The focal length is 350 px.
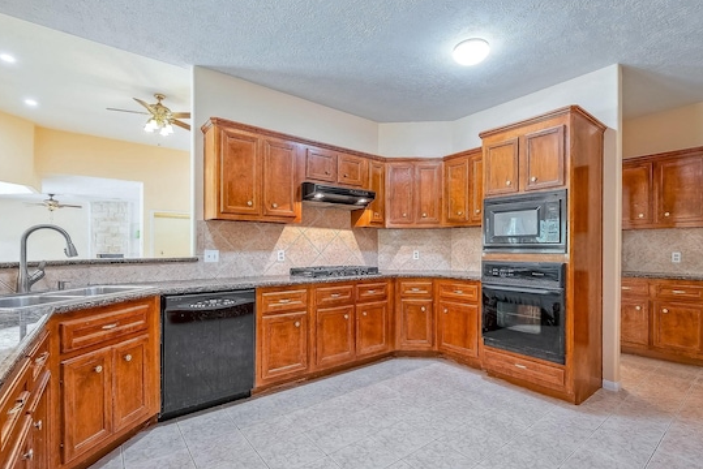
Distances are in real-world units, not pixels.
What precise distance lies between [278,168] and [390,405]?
230 cm

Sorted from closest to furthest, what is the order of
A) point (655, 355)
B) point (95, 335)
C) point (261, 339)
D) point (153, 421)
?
1. point (95, 335)
2. point (153, 421)
3. point (261, 339)
4. point (655, 355)

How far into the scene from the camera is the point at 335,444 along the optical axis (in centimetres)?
210

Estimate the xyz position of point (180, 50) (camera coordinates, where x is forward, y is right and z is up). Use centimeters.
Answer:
(301, -137, 149)

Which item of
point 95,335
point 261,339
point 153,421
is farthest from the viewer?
point 261,339

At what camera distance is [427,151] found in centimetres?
436

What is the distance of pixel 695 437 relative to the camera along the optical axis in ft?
6.56

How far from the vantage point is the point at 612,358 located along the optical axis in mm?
2802

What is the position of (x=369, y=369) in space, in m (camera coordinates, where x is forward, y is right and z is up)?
(3.40, 0.19, -1.34)

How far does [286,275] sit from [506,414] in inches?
90.3

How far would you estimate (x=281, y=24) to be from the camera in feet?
8.54

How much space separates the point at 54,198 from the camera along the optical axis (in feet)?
23.4

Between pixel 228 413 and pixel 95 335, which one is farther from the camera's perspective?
pixel 228 413

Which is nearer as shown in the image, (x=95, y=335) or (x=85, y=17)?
(x=95, y=335)

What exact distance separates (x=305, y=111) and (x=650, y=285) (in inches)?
163

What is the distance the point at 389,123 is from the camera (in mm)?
4458

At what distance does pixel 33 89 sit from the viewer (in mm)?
4109

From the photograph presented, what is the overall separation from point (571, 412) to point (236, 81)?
3.99 meters

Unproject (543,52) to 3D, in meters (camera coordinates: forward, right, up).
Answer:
(2.78, 1.56, 1.47)

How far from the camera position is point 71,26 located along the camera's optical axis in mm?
2728

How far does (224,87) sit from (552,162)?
2958 millimetres

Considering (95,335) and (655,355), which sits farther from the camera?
(655,355)

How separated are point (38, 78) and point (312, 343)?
3.87 metres
